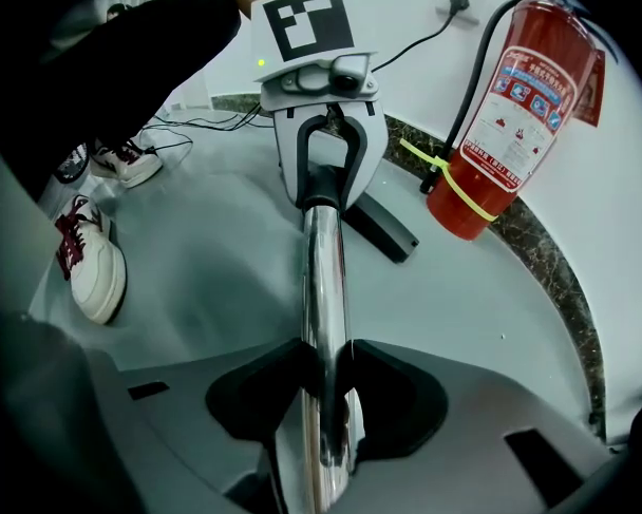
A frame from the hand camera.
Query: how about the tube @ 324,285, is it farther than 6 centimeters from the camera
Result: yes
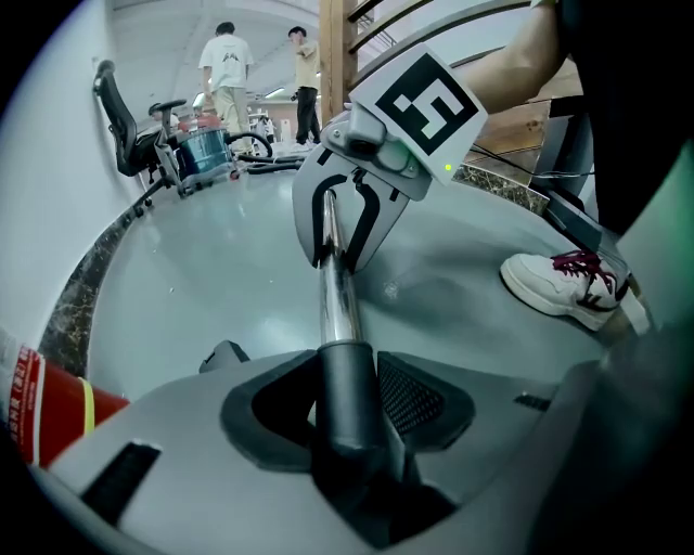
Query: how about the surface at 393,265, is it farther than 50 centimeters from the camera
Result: no
